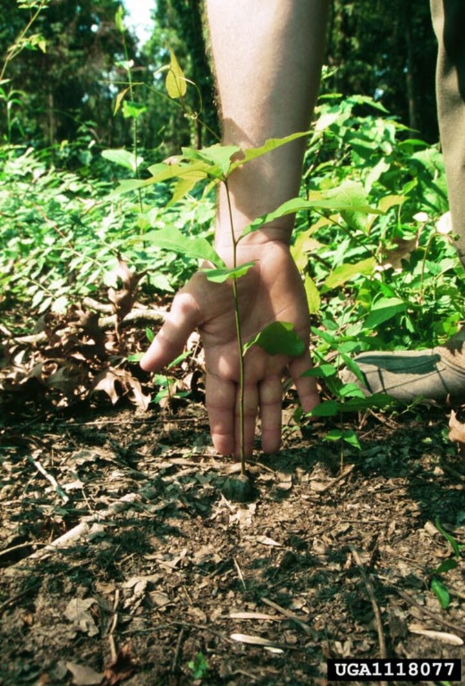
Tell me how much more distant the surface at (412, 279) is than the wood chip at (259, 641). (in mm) 392
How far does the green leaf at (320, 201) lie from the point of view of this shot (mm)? 653
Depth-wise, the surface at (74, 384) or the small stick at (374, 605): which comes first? small stick at (374, 605)
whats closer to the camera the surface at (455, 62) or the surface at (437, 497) surface at (437, 497)
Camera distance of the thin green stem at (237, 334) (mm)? 727
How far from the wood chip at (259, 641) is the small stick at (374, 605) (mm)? 95
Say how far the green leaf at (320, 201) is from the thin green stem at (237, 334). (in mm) 141
